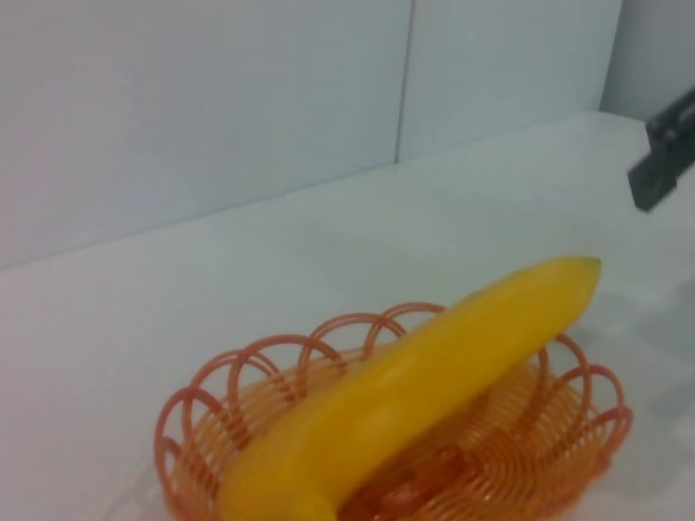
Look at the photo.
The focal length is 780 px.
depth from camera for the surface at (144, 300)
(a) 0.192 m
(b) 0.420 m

b

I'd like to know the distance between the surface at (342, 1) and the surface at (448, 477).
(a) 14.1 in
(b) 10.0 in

a

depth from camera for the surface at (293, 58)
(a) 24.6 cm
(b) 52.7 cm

b

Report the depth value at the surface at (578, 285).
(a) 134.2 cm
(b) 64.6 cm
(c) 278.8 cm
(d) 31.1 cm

d

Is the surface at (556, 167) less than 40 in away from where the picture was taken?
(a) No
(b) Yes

b

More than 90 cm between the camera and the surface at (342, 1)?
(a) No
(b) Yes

a

